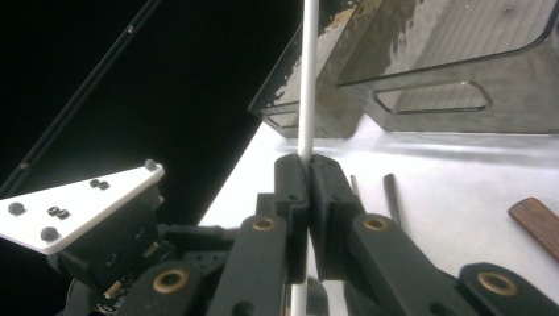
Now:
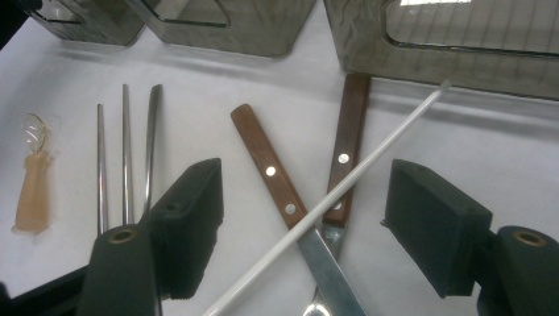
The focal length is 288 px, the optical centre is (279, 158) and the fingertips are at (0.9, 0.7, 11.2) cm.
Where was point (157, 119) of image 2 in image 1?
[399, 213]
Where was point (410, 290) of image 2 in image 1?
out of view
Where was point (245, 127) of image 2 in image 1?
[544, 230]
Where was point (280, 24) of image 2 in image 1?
out of view
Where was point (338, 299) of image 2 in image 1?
out of view
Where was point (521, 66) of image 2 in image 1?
out of view
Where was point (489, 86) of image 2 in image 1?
out of view
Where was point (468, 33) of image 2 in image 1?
out of view
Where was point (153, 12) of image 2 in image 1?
[385, 108]
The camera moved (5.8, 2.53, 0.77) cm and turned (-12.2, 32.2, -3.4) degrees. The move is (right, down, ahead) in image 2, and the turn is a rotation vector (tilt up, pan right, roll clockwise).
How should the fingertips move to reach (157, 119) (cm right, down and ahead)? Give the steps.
Match in image 1: (399, 213)
Lens distortion: small
With the camera's turn undone = (399, 213) rotated by (12.2, -32.2, 3.4) degrees = (228, 150)
Parallax in x = 228 - 157 = 71 px
Pixels from centre = 228 - 279 = -51 px
Depth = (focal length · move right - pixels from centre · move ahead) / parallax = (288 · 5.8 - (-51) · 0.77) / 71 = (1670.4 - (-39.27)) / 71 = 1709.67 / 71 = 24.1 cm
Right of the camera = (x - centre x) · depth / focal length = (157 - 279) · 24.1 / 288 = -10.2 cm
Down from the camera = (y - centre y) · depth / focal length = (119 - 158) · 24.1 / 288 = -3.3 cm
Offset = (right, down, depth) - fingertips = (-10.2, -3.3, 24.1) - (0.9, 0.7, 11.2) = (-11.1, -4.0, 12.9) cm
Is that point where the fingertips would close? no
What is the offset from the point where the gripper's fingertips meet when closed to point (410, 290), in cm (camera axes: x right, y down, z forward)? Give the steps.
Match in image 1: out of view, so can't triangulate
Depth ≈ 13.5 cm
Right of the camera = (x - centre x) · depth / focal length = (410 - 279) · 13.5 / 288 = 6.1 cm
Down from the camera = (y - centre y) · depth / focal length = (290 - 158) · 13.5 / 288 = 6.2 cm
Offset = (right, down, depth) - fingertips = (6.1, 6.2, 13.5) - (0.9, 0.7, 11.2) = (5.2, 5.5, 2.3) cm
Is that point where the fingertips would close? no
